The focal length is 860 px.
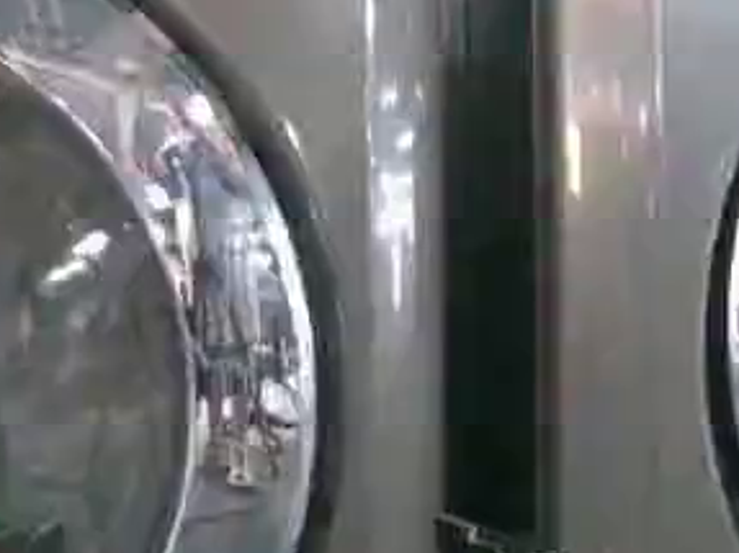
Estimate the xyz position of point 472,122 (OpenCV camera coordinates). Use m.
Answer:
(0.055, -0.086, 0.505)

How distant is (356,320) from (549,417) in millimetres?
110

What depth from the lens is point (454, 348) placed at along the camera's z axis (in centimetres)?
49.9

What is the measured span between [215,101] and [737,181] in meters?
0.261

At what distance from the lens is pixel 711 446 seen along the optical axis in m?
0.437

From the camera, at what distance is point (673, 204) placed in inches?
17.59

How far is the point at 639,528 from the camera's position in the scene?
438mm

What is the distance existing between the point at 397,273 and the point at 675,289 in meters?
0.134

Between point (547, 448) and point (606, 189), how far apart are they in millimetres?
134

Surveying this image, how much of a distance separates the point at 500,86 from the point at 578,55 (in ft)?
0.147

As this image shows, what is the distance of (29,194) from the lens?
1.622ft

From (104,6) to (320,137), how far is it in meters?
0.141

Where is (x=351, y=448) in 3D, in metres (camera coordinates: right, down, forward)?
(-0.011, 0.092, 0.458)

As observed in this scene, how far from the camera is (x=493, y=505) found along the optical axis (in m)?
0.472

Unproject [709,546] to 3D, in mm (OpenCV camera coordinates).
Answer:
(159, 130, 431)

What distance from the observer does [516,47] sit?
0.486m

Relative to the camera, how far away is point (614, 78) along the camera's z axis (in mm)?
457

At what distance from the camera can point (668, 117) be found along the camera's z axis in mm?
449
